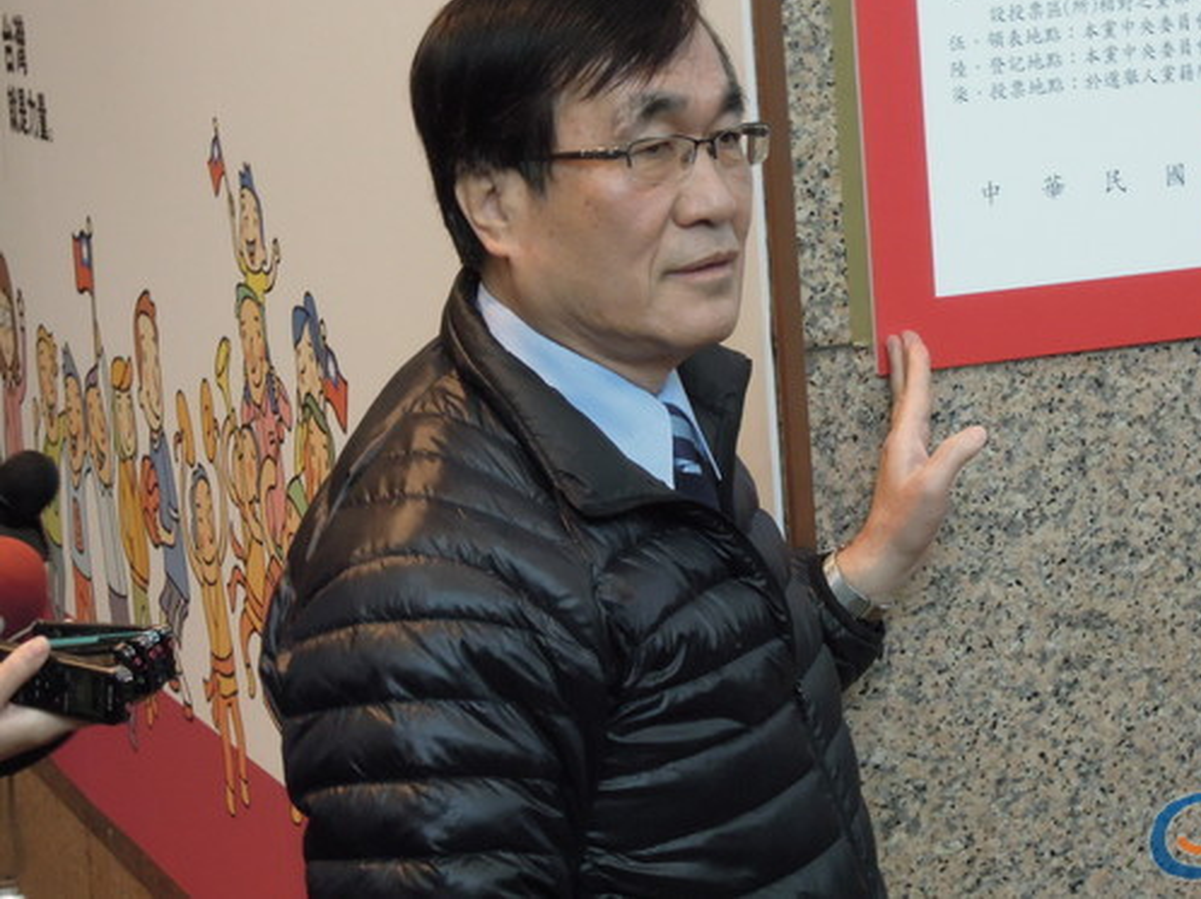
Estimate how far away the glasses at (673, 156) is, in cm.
254.5
